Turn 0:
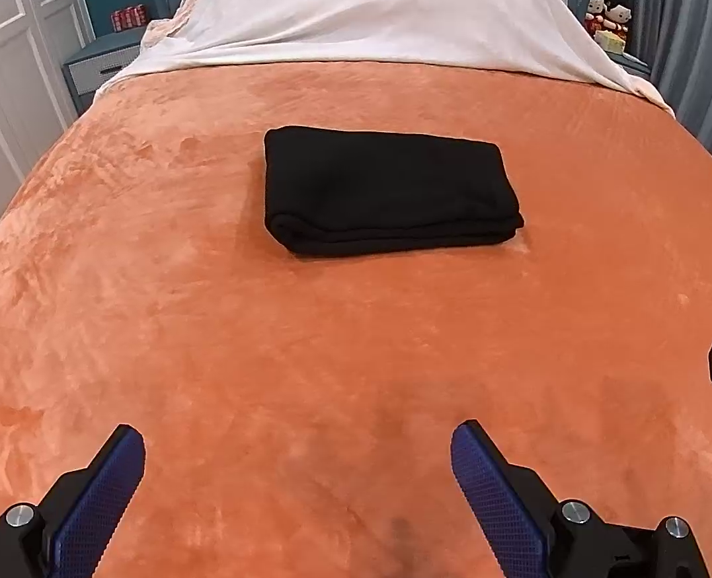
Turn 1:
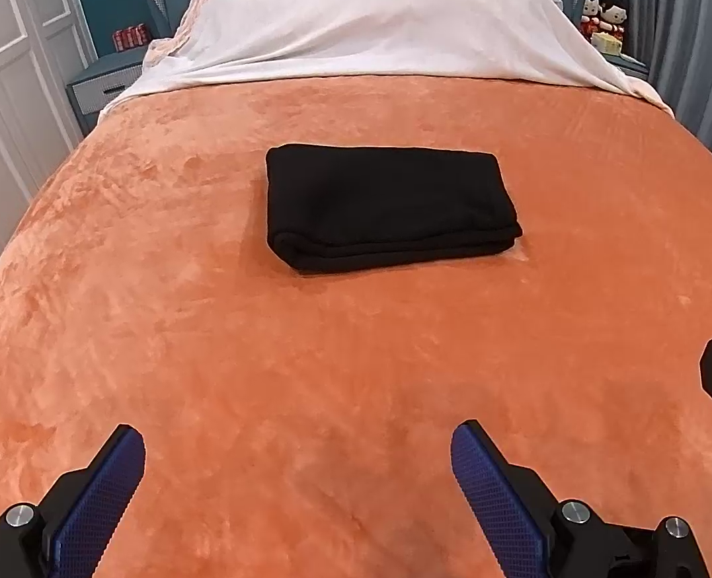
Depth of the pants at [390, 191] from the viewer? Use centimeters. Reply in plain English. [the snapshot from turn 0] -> The camera is separated from the pants at [390, 191] by 46.3 centimetres.
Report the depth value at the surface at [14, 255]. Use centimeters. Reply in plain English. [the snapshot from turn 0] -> The distance between the lens and the surface at [14, 255] is 43.2 centimetres.
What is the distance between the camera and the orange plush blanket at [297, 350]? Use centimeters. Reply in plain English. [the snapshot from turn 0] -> The camera sees the orange plush blanket at [297, 350] at a depth of 37.1 centimetres.
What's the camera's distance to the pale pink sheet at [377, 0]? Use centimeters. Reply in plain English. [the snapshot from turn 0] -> Seen from the camera, the pale pink sheet at [377, 0] lies at a depth of 83.0 centimetres.
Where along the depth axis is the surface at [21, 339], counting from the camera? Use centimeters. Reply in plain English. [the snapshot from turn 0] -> The camera depth at the surface at [21, 339] is 34.9 centimetres.
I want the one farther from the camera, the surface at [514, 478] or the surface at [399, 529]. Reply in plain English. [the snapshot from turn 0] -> Ranking the surface at [514, 478] and the surface at [399, 529] by depth, the farther comes out as the surface at [399, 529].
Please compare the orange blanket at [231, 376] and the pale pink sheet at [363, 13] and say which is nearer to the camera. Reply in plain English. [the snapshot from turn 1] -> Depth-wise, of the orange blanket at [231, 376] and the pale pink sheet at [363, 13], the nearer is the orange blanket.
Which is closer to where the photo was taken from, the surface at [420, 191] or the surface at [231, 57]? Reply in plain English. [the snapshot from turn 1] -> Of the surface at [420, 191] and the surface at [231, 57], the lower depth value goes to the surface at [420, 191].
